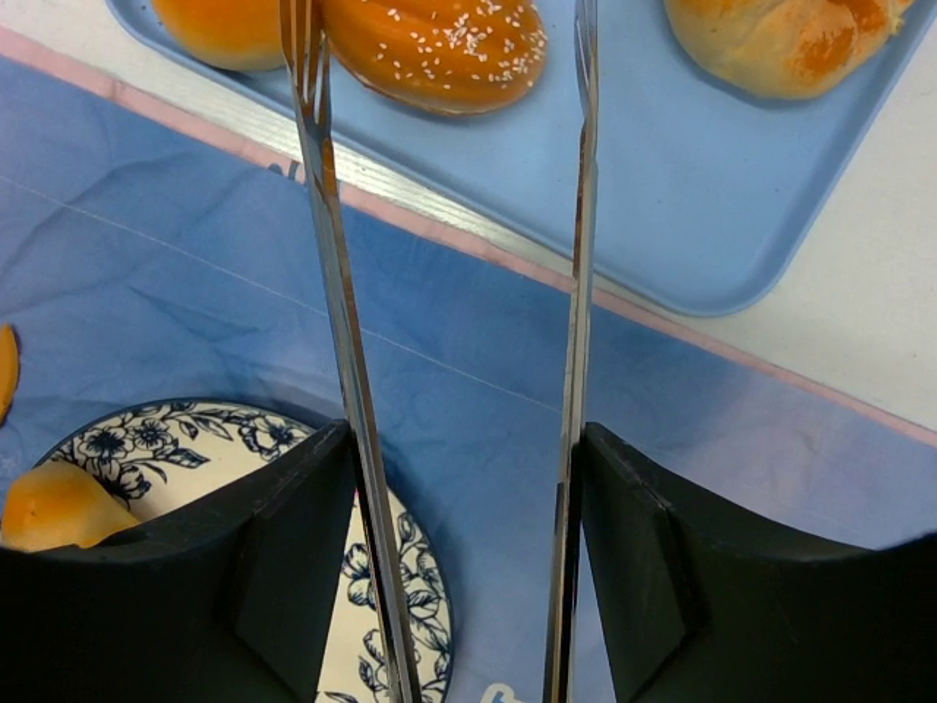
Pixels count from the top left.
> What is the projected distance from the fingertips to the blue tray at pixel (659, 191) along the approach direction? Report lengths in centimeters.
12.5 centimeters along the approach axis.
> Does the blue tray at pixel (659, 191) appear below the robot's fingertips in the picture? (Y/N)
N.
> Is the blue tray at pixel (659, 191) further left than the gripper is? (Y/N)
N
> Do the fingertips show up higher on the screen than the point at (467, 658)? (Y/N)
Y.
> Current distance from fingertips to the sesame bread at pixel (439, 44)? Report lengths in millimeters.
The gap is 129 millimeters.
